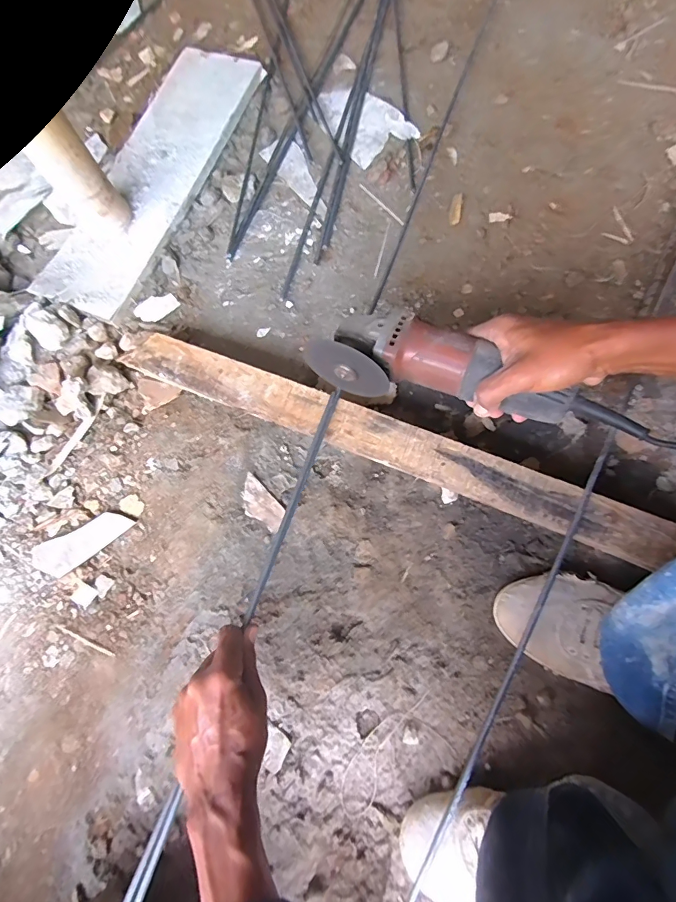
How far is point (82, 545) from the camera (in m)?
0.544
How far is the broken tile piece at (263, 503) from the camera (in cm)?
54.8
